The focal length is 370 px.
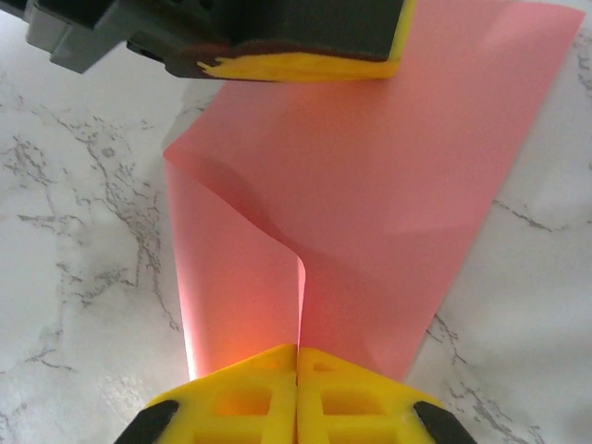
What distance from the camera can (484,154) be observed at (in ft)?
0.348

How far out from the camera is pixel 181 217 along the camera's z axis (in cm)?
12.0

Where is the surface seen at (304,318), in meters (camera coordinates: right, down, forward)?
(0.003, 0.026, 0.103)

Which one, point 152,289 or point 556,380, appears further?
point 152,289

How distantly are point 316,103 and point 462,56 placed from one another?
0.158 ft

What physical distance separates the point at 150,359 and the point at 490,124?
0.125m

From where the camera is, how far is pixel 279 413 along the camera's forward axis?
2.38 inches

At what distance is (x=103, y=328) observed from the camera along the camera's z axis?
0.381 ft

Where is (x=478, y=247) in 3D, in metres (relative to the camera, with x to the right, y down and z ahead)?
(0.051, 0.006, 0.100)

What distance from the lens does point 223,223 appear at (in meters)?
0.116

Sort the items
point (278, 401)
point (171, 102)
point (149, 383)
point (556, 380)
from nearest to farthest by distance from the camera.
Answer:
point (278, 401) → point (556, 380) → point (149, 383) → point (171, 102)

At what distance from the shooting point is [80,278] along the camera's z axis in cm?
12.3

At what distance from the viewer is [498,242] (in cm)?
10.0

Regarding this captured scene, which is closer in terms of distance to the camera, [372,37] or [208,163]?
[372,37]

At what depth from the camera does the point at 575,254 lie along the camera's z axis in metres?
0.095

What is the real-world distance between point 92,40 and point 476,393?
11.8cm

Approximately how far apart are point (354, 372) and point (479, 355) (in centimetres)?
3.9
